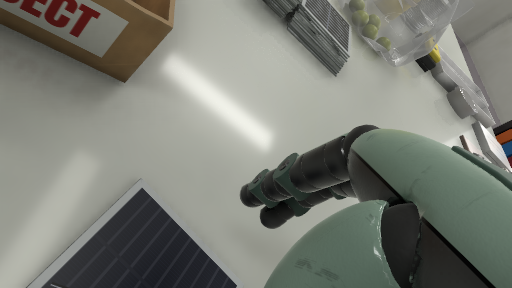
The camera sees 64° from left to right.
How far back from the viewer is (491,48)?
3.241m

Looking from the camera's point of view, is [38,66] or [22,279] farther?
[38,66]

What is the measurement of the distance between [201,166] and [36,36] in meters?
0.110

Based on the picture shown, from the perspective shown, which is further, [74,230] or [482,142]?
[482,142]

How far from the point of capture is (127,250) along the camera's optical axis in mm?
183

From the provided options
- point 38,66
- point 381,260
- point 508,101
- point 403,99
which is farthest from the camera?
point 508,101

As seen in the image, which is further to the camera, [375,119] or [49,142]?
[375,119]

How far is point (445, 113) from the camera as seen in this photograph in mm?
746

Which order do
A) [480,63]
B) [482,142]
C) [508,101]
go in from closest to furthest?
[482,142]
[508,101]
[480,63]

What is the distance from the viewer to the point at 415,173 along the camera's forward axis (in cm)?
8.2

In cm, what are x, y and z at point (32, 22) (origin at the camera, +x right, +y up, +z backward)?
(-10.8, 5.9, -19.7)

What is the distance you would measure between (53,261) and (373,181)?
0.131 metres

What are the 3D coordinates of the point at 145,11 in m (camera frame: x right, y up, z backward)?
(-0.054, 0.064, -0.198)

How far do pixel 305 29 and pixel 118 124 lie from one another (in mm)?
275

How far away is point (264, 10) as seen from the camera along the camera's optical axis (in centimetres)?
41.5

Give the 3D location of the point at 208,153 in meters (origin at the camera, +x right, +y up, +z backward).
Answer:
(-0.030, -0.006, -0.254)

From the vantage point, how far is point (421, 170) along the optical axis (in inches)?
3.24

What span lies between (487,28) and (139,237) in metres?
3.879

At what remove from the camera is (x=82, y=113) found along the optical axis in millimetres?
204

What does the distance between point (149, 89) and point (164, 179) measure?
60mm

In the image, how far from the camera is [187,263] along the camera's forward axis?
201mm

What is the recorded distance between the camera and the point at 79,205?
18.0 centimetres
